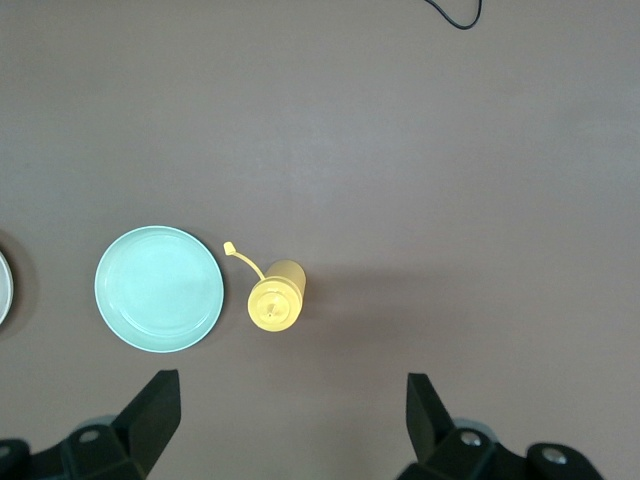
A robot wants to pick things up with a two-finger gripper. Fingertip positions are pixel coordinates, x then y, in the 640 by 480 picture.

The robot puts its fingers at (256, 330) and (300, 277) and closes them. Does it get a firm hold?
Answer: Yes

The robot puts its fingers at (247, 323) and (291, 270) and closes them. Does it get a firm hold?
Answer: Yes

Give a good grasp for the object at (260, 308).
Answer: [[245, 272], [300, 322]]

